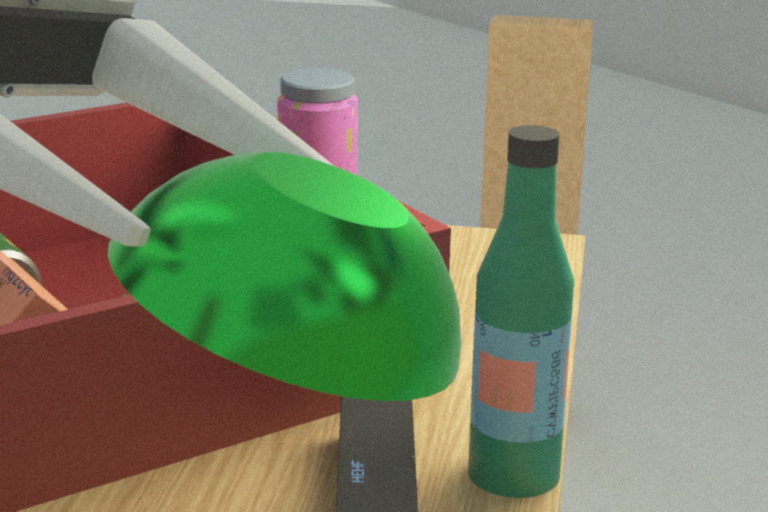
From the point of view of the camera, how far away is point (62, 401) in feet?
2.86

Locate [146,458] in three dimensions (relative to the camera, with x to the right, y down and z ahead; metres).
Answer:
(-0.153, 0.130, 0.920)

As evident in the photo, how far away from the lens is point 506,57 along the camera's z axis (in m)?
2.26

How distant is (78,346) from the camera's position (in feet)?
2.84

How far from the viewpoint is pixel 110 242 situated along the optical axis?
318 mm

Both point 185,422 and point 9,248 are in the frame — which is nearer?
point 185,422

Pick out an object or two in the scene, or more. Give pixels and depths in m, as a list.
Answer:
- bottle [522, 330]: 0.858 m

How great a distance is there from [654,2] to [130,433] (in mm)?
3830

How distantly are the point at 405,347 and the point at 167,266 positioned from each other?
0.171ft

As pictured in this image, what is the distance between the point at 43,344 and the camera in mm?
851

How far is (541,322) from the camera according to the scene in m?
0.86

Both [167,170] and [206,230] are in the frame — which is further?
[167,170]

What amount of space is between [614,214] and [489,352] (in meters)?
2.63

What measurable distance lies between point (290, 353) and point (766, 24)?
13.481ft

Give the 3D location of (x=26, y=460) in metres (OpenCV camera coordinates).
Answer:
(-0.218, 0.124, 0.870)

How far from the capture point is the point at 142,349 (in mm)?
891

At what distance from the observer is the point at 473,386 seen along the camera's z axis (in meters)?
0.90

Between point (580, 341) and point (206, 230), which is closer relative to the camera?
point (206, 230)
